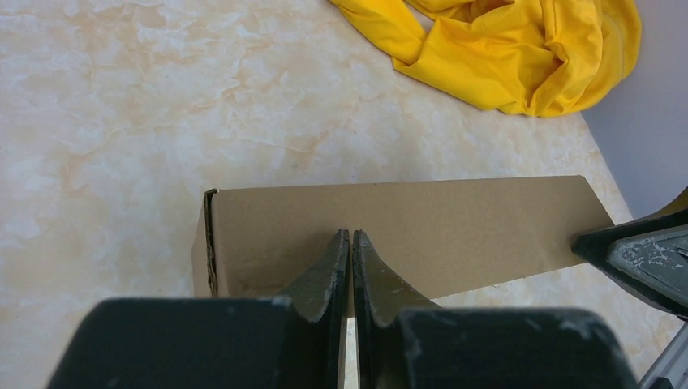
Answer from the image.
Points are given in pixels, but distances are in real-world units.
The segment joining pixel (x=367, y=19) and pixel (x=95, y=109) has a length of 308mm.
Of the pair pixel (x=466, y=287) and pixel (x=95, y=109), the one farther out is pixel (x=95, y=109).
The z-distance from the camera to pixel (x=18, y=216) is 256mm.
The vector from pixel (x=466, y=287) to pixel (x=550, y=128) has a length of 501mm.
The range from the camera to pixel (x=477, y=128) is 493mm.
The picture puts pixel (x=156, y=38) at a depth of 334mm.
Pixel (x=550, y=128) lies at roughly 570mm from the camera.
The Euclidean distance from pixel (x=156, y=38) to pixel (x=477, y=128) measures 404mm.
